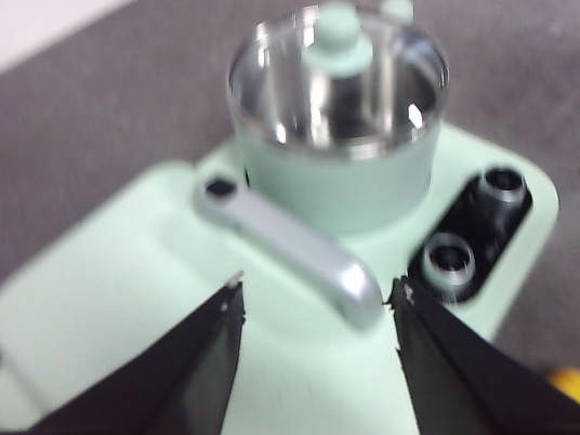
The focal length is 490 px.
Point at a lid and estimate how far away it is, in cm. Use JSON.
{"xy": [356, 58], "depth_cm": 32.9}
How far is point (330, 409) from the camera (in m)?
0.254
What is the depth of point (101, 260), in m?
0.322
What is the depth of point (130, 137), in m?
0.530
